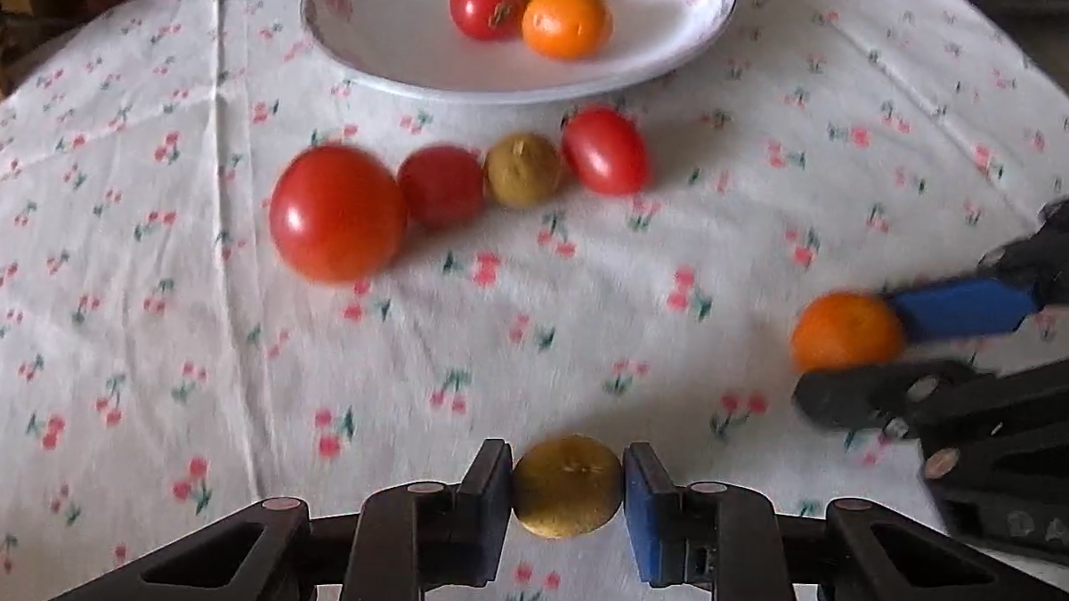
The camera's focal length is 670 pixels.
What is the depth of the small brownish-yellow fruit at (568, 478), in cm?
14.8
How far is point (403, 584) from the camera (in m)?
0.075
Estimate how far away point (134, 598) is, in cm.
6.1
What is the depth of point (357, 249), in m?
0.188
